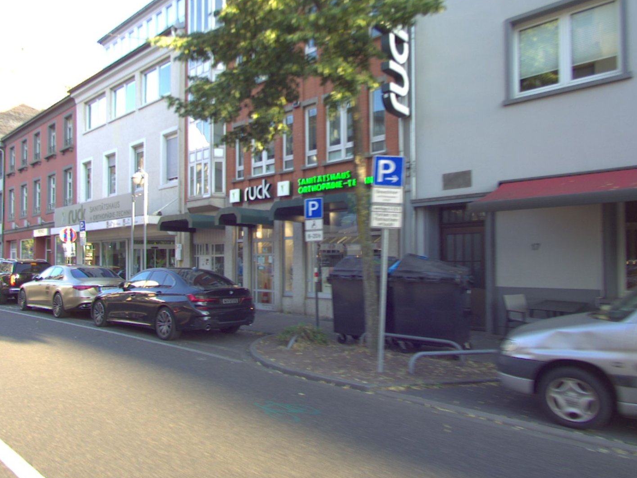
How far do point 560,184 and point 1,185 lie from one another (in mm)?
34664

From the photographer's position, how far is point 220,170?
656 inches

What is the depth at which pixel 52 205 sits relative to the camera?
24.7m

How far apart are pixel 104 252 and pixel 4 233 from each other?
14.5 meters

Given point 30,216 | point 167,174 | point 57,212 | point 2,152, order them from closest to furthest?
point 167,174
point 57,212
point 30,216
point 2,152

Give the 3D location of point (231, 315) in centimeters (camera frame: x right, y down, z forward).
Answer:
(-169, 144, 863)

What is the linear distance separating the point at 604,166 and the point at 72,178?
22949 millimetres

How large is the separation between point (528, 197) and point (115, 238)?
16.6 metres

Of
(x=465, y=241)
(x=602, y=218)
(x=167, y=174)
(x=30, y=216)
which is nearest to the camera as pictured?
(x=602, y=218)

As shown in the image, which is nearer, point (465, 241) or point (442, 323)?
point (442, 323)

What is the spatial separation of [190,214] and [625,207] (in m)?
10.9

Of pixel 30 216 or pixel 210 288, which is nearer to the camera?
pixel 210 288

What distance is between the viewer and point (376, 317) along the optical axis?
8028 millimetres

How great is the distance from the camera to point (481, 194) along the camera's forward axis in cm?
919

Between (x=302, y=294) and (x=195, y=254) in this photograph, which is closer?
(x=302, y=294)

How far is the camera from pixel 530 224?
891 centimetres

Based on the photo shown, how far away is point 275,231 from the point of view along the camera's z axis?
13103 millimetres

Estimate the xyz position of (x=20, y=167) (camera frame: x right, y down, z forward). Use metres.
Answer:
(-19.10, -4.43, 28.01)

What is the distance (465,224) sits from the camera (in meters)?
9.99

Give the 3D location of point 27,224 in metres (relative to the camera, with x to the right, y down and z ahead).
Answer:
(-17.72, -0.88, 26.51)

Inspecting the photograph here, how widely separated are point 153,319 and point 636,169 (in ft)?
29.2

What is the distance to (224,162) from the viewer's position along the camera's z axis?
14.7 m

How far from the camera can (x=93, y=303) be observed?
1058cm
